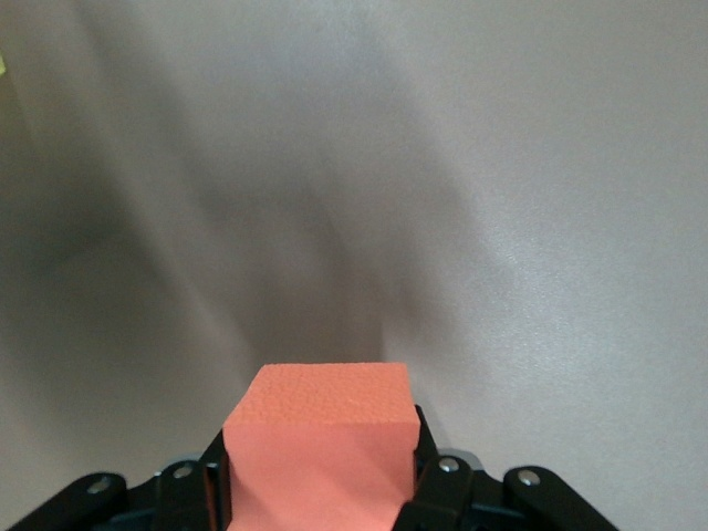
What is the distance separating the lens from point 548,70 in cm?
19.0

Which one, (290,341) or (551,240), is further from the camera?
(290,341)

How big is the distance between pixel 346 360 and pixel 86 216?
164mm

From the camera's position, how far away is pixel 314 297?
21.7cm

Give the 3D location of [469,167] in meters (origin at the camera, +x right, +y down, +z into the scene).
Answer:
(0.053, -0.046, 0.199)

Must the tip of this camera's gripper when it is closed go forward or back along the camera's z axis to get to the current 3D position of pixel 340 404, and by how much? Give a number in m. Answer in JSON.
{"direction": "back", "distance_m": 0.027}

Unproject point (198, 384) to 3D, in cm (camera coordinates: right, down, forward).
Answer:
(-8.6, 6.4, 23.2)

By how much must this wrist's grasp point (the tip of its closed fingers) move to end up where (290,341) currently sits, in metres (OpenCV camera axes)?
(-0.023, -0.022, 0.058)

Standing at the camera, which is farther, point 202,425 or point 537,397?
point 202,425

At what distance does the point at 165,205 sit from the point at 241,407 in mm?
137

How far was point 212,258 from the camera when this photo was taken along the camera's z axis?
0.737 ft

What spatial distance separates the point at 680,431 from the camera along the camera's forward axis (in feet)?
0.636

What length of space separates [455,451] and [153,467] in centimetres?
16.9

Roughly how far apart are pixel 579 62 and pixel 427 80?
66 mm

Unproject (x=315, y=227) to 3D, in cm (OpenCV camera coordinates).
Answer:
(-2.0, -2.0, 21.4)

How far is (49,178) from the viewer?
0.777ft

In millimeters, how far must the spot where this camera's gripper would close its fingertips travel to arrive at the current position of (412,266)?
84

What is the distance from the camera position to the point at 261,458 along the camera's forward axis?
0.410 ft

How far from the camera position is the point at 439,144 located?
0.201 meters

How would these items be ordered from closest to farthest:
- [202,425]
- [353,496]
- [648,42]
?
[353,496] → [648,42] → [202,425]

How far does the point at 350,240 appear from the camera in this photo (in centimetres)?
21.2

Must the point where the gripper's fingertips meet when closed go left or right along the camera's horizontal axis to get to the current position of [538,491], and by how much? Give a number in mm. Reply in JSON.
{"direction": "right", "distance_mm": 54}

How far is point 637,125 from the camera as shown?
18.6 cm

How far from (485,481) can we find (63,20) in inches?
11.48

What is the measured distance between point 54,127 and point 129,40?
65 millimetres

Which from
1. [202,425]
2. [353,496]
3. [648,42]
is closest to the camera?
[353,496]
